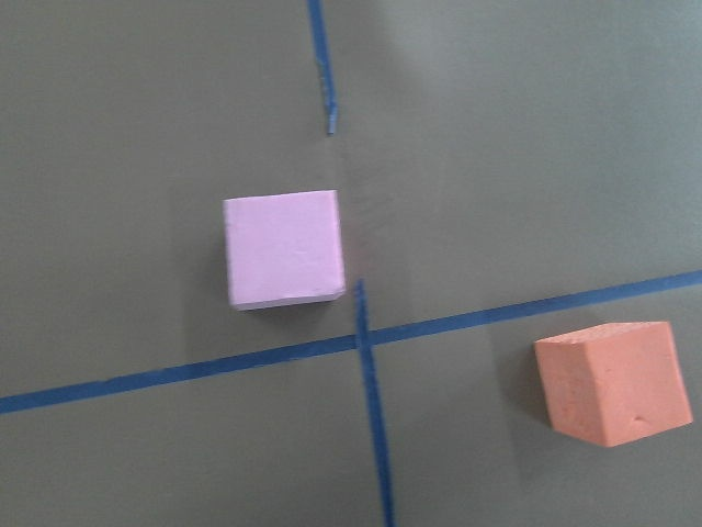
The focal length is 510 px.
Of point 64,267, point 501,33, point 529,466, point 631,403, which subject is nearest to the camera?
point 631,403

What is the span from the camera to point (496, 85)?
37.1 cm

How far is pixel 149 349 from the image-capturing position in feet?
1.020

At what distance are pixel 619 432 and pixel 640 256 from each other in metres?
0.145

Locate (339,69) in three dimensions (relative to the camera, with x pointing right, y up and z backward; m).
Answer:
(-0.008, 0.136, -0.354)

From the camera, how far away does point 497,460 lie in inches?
13.16

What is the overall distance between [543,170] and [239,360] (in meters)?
0.249

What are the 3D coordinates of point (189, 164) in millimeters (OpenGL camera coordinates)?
(-105, 66, -329)

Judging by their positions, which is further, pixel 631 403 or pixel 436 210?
pixel 436 210

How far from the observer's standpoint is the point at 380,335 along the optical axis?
1.094 feet

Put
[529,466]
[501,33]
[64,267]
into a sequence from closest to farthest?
[64,267] → [529,466] → [501,33]

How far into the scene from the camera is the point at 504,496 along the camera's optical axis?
332 millimetres

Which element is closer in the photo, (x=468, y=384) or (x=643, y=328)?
(x=643, y=328)

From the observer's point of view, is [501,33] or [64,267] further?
[501,33]

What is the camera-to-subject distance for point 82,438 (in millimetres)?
299

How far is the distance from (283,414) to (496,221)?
0.193 m

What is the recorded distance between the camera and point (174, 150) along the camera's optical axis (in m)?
0.329

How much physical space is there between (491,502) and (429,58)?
1.003 ft

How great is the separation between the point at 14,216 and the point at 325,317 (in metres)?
0.199

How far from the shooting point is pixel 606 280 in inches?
14.32

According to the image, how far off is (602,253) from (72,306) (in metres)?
0.355

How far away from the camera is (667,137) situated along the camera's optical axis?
0.387m

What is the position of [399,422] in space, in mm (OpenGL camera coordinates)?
(31, -100, -328)
